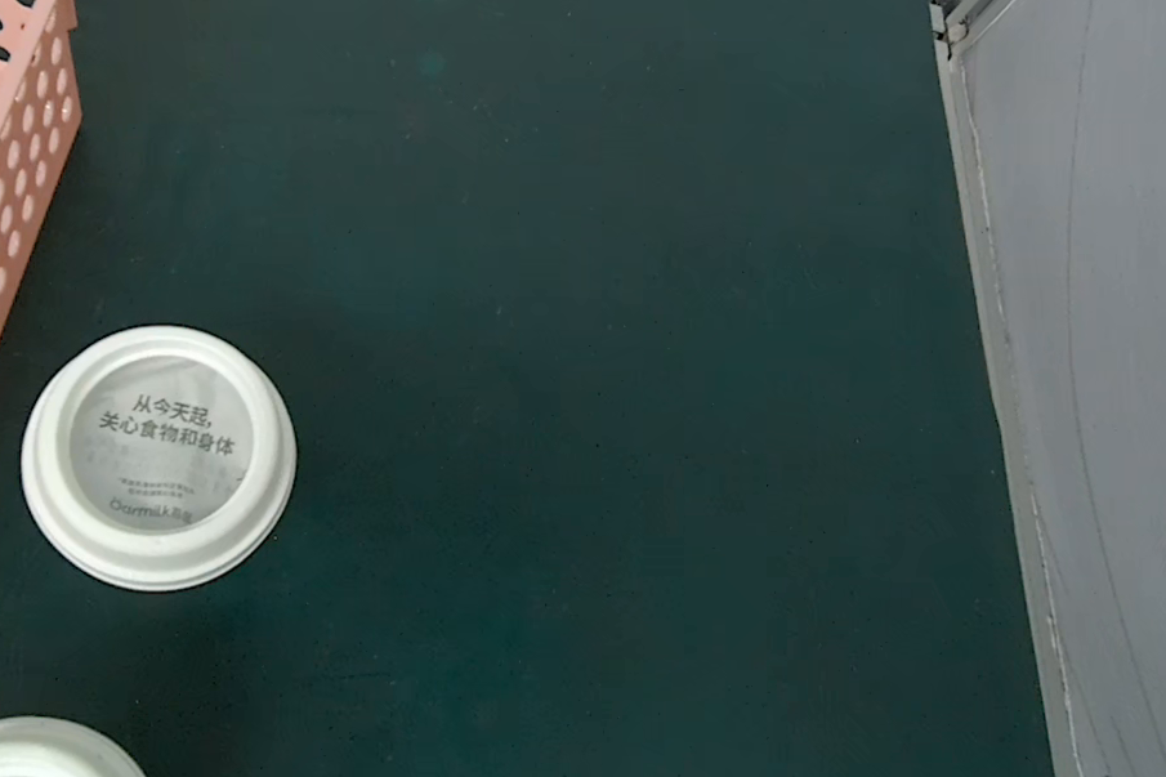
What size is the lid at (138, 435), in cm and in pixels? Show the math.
Real span ≈ 7.3 cm
Opposite edges: (77, 358), (239, 560)
Span in the image = √((239 − 77)² + (560 − 358)²) = 259 px
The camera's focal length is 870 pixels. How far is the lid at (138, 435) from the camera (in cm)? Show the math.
Depth = focal length × real span ÷ span in the image = 870 × 7.3 ÷ 259 = 24.5 cm
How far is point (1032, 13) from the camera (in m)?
0.507
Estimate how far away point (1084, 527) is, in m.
0.402
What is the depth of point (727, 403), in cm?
39.6
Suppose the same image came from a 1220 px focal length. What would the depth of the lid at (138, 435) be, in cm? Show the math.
Depth = focal length × real span ÷ span in the image = 1220 × 7.3 ÷ 259 = 34.4 cm
